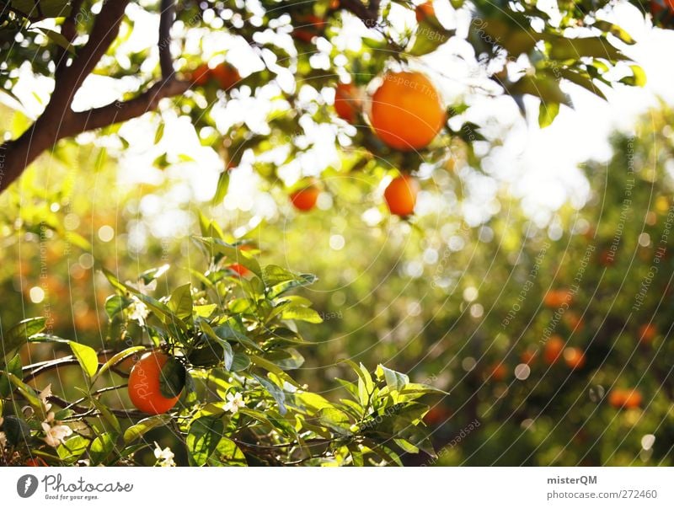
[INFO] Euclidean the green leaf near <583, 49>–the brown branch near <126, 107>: 46.1 centimetres
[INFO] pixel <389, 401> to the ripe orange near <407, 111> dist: 28.9 centimetres
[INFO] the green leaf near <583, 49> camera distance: 104.5 centimetres
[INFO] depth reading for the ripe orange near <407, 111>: 106.3 centimetres
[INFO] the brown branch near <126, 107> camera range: 108.2 centimetres
